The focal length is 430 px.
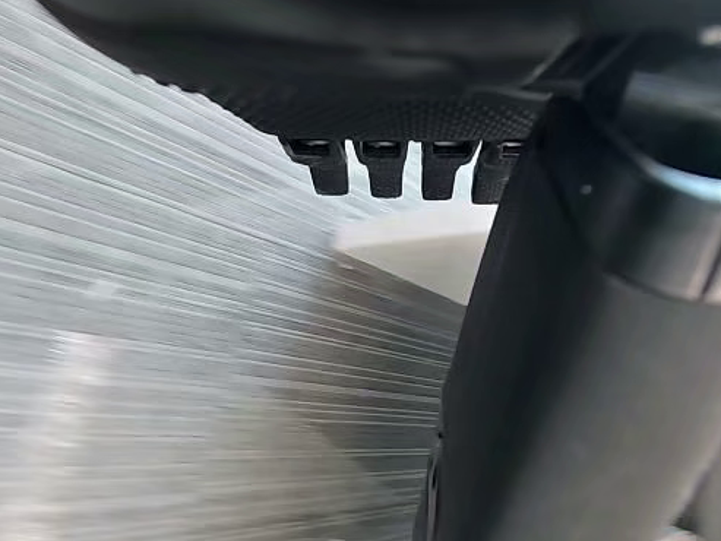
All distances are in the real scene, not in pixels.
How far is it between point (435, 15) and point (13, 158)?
618 millimetres

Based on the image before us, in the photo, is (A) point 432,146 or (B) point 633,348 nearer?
(B) point 633,348

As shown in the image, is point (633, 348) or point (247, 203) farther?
point (247, 203)

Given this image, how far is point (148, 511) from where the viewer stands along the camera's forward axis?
0.614 metres

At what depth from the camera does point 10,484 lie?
52.4 centimetres

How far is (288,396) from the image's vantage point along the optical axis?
74.3 centimetres

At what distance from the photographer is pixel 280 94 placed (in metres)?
0.065

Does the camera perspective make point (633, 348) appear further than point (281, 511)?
No

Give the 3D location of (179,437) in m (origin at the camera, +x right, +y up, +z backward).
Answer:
(-0.247, -0.231, -0.637)

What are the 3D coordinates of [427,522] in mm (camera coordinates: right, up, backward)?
(12, -44, -75)

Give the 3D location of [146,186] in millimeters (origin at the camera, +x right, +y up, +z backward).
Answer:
(-275, 110, -604)

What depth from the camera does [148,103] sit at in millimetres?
607

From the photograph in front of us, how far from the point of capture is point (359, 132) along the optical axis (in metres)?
0.083

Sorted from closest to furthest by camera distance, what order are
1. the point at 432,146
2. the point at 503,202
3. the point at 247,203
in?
the point at 503,202
the point at 432,146
the point at 247,203

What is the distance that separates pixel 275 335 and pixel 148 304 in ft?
0.637

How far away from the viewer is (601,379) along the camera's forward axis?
46 millimetres

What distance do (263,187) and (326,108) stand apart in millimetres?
674

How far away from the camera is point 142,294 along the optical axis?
600 mm

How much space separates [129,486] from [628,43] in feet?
2.332

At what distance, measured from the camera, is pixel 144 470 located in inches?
24.04

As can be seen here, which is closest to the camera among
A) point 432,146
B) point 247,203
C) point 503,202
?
point 503,202

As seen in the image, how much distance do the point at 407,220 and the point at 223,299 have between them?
29.7 centimetres

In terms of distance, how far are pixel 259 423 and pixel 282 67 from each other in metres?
0.720
